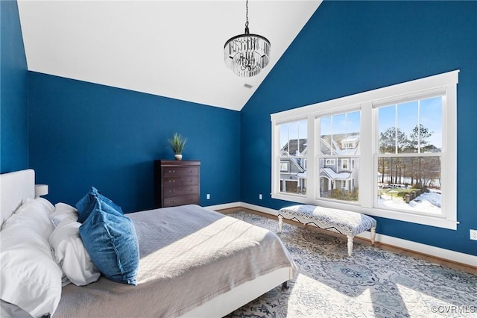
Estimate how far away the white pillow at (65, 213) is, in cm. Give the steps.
Opposite edges: (50, 215), (77, 215)
Physical span: about 22.2 cm
Span in pixels = 77 - 50 = 27 px
Focal length: about 210 px
Distance from the camera = focal length * physical span / span in pixels = 210 * 22.2 / 27 = 172.7 cm
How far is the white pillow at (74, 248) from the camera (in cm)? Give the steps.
Opposite edges: (60, 221), (85, 285)
Physical span: about 36.1 cm
Span in pixels = sqrt((85 - 60)^2 + (285 - 221)^2) = 69 px
Distance from the camera = focal length * physical span / span in pixels = 210 * 36.1 / 69 = 109.9 cm
